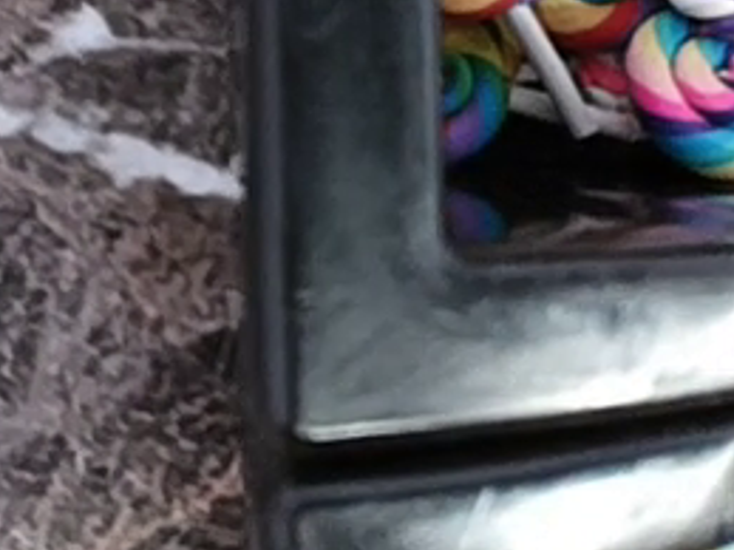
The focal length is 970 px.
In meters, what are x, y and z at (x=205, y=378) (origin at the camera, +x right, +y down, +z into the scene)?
(-0.023, 0.015, 0.138)

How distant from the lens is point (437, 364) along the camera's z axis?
55mm

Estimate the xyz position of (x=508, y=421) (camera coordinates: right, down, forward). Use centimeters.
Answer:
(0.8, 0.9, 5.7)

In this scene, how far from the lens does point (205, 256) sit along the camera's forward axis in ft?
0.447

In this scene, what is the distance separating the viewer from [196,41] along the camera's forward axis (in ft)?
0.434

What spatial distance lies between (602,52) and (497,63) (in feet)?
0.052

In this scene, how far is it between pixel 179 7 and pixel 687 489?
9.9cm

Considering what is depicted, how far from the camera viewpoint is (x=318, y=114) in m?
0.056

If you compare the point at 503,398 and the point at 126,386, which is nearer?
the point at 503,398

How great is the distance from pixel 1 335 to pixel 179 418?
2.8 cm

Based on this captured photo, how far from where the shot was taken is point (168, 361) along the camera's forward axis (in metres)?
0.137

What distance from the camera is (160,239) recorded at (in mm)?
135

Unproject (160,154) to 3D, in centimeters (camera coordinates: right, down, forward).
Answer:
(-2.9, -1.7, 13.3)

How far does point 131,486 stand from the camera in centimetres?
13.8

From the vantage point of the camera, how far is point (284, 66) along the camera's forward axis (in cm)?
5.6

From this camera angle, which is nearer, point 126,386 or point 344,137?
point 344,137

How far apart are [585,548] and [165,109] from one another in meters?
0.093

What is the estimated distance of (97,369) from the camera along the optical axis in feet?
0.443
